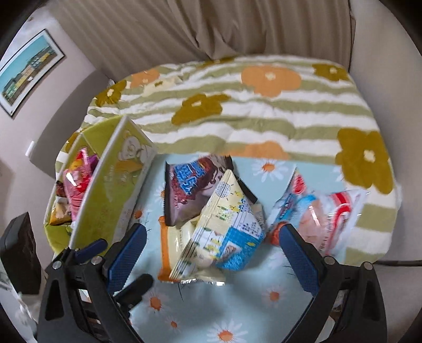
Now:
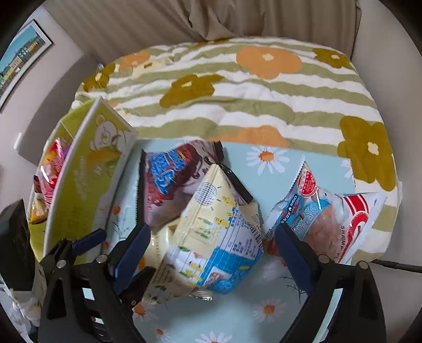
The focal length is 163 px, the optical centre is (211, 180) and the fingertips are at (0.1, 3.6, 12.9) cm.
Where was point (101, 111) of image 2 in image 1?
[127, 127]
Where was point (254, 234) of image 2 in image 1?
[258, 222]
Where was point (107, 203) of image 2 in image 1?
[130, 207]
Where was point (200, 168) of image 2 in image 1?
[216, 175]
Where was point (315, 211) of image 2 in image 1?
[304, 204]
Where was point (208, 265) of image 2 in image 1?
[225, 240]
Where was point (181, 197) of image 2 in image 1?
[200, 198]
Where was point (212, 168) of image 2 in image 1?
[227, 172]
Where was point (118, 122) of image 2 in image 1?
[141, 138]
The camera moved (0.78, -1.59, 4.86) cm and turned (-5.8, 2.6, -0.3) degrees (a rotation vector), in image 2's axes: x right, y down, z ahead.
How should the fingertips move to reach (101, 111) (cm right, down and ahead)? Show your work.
Same point in image 1: (127, 127)
Lens distortion: too large to triangulate
Depth ~ 19.8 cm
Right of the camera ~ -17.7 cm
Down from the camera ~ -11.0 cm
Offset = (right, down, depth) - fingertips = (-17.7, -11.0, 19.8) - (0.1, 3.6, 12.9) = (-17.8, -14.6, 6.9) cm
Would closing now pinch that exact spot? no
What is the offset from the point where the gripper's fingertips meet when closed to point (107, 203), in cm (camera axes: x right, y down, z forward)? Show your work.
Same point in image 1: (130, 207)
Lens distortion: too large to triangulate
Depth ~ 24.6 cm
Right of the camera ~ -18.7 cm
Down from the camera ~ 4.1 cm
Offset = (right, down, depth) - fingertips = (-18.7, 4.1, 24.6) - (0.1, 3.6, 12.9) = (-18.8, 0.5, 11.7) cm
Would closing now pinch that exact spot? no
